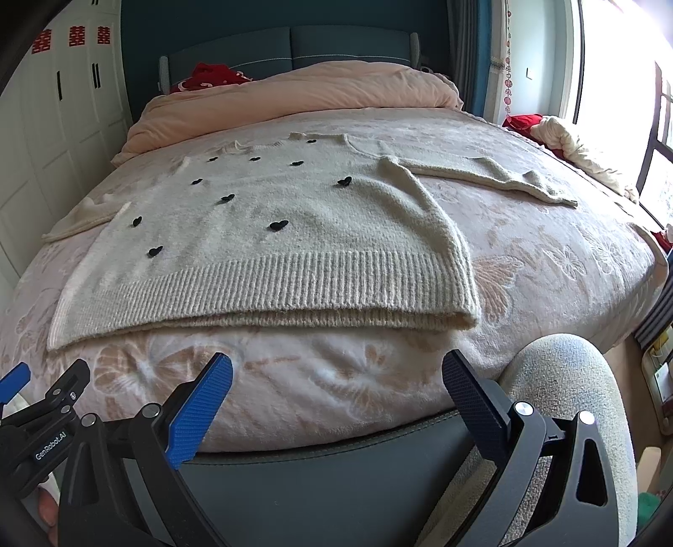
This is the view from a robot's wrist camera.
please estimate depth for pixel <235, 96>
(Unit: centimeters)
Around 79.3 cm.

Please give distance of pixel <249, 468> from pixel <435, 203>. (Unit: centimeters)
Around 29.2 cm.

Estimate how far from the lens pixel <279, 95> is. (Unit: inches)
Around 33.4 in.

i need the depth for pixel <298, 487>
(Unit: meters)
Around 0.118 m.

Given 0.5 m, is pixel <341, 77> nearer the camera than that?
No.

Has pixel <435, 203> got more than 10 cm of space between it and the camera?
Yes.

